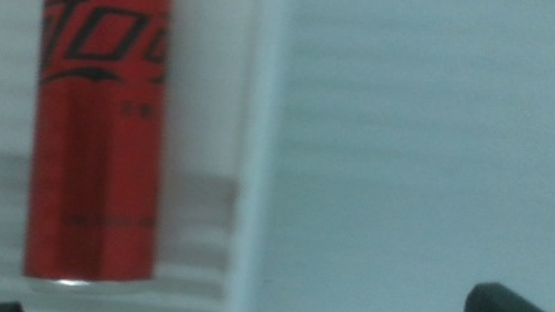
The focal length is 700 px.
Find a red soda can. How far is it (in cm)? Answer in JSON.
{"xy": [98, 119], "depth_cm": 28.2}
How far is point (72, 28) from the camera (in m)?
0.28
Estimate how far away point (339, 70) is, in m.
0.34
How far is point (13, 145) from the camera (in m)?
0.34
